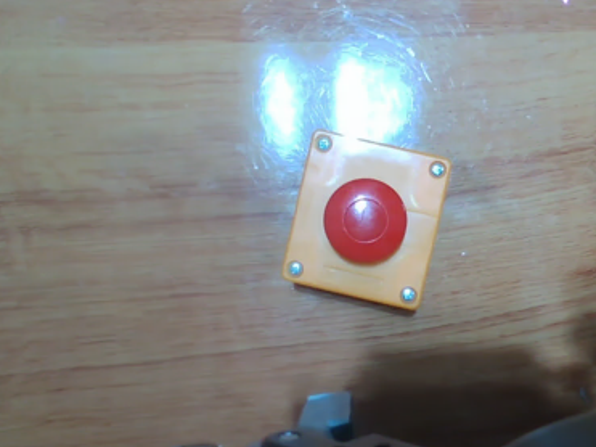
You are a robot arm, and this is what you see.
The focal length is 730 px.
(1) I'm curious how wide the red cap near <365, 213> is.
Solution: 3.8 centimetres
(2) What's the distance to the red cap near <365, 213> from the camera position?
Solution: 33.8 centimetres
